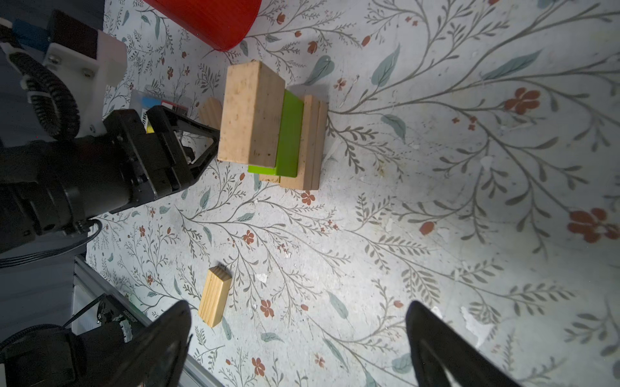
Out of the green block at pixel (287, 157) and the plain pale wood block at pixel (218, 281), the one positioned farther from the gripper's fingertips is the plain pale wood block.
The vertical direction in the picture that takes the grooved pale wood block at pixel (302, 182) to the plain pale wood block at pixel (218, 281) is down.
